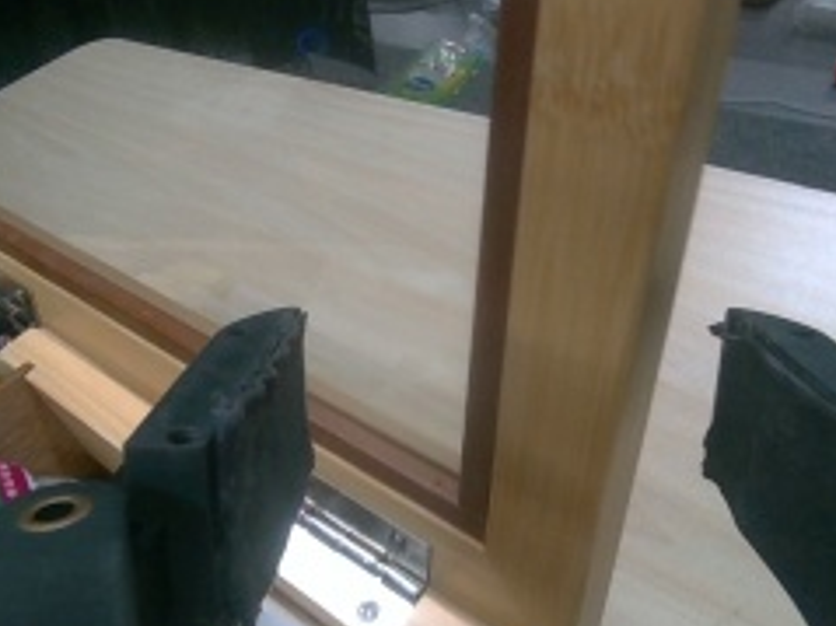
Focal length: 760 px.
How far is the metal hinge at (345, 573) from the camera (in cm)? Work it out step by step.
Real size ~ 1.8 cm
Edge pixels: (325, 609), (378, 519)
Size in the image = sqrt((378 - 325)**2 + (609 - 519)**2) = 104 px
Distance = focal length * real size / size in the image = 760 * 1.8 / 104 = 13.2 cm
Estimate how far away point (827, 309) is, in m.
0.264
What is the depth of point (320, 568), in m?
0.142
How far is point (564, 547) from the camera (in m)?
0.112
